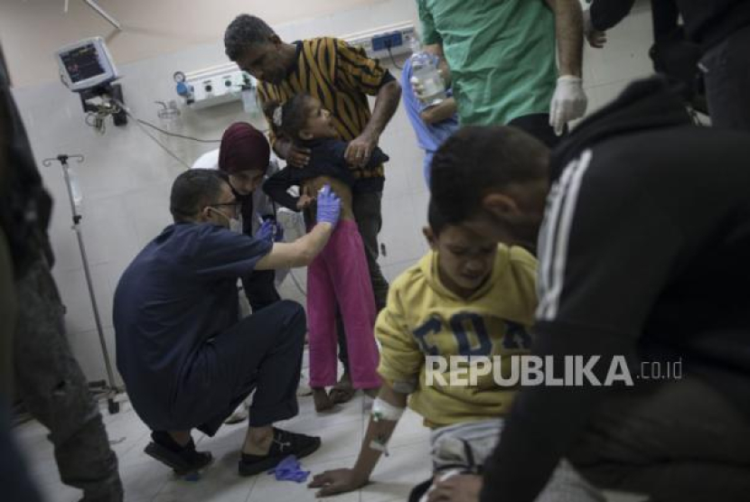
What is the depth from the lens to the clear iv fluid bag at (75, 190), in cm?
331.4
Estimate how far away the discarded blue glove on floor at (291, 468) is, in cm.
170.7
